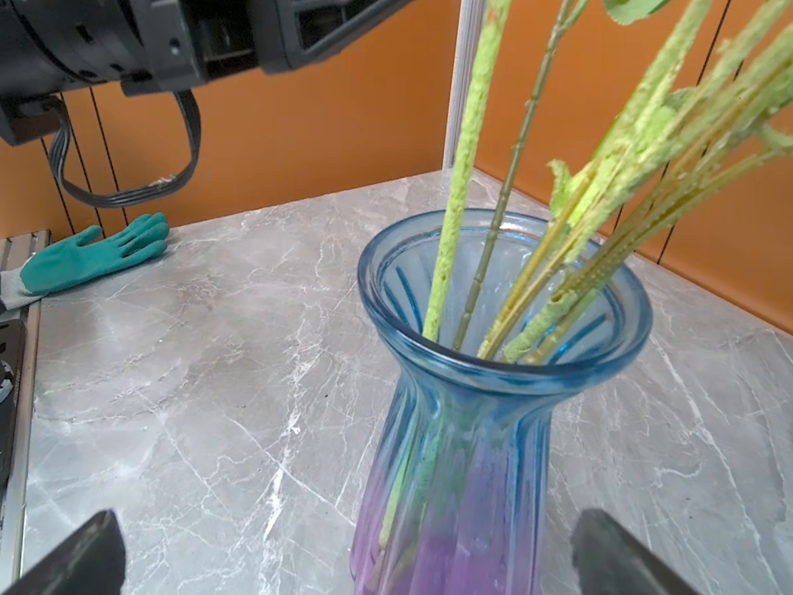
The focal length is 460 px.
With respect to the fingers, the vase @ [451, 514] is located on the right.
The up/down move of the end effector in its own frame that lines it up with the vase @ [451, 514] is 8.2 cm down.
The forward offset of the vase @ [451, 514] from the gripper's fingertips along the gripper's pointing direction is 6.7 cm.
